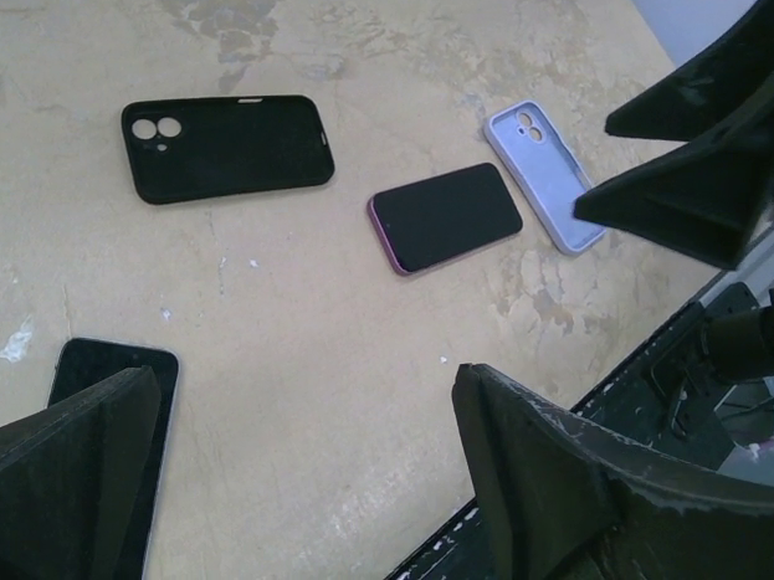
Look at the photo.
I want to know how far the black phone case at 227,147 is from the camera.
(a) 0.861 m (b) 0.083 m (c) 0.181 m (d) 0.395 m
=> d
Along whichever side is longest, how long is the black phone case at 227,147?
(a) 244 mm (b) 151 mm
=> b
